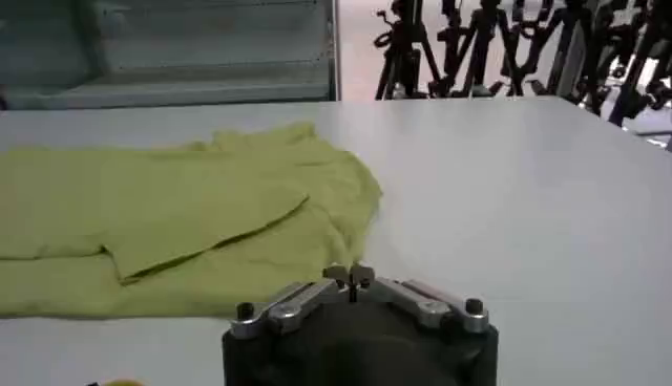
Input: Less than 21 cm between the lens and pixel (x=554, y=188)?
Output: No.
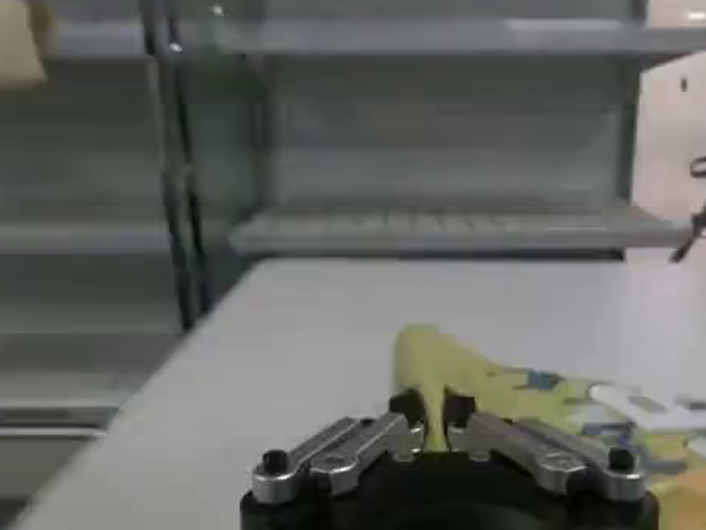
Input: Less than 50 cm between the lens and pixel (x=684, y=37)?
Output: No.
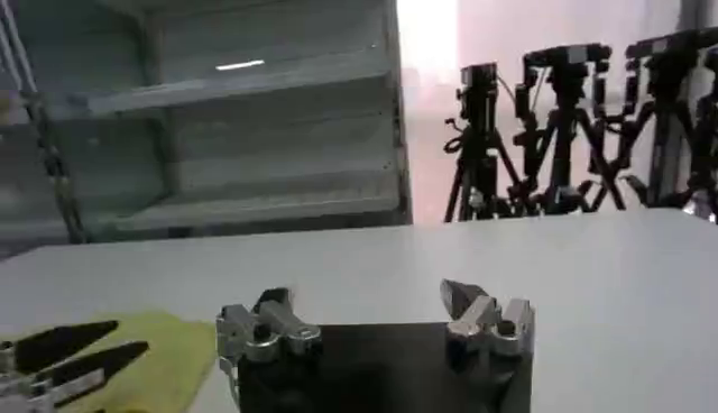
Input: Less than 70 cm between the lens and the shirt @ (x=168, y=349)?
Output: Yes.
